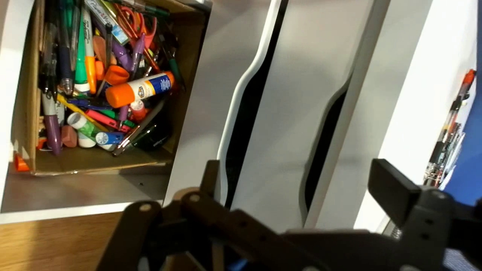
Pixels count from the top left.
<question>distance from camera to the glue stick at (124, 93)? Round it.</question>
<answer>36 centimeters</answer>
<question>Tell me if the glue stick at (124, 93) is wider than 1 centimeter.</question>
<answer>yes</answer>
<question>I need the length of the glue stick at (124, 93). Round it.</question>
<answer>10 centimeters</answer>
